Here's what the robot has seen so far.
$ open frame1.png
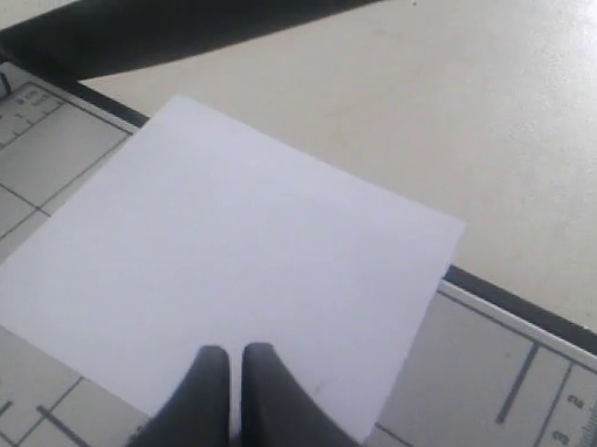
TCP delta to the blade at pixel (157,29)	left by 2.4 centimeters / up by 7.4 centimeters / forward by 7.7 centimeters
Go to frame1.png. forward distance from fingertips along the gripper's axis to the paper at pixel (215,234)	6.6 centimeters
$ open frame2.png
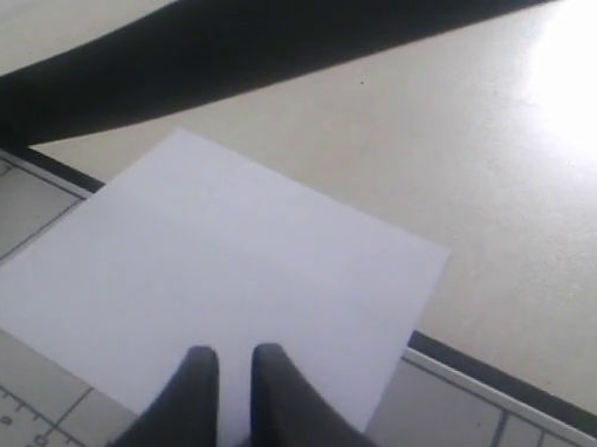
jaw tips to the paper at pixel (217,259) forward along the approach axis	7.2 centimeters
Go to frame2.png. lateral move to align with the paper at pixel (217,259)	left by 0.8 centimeters
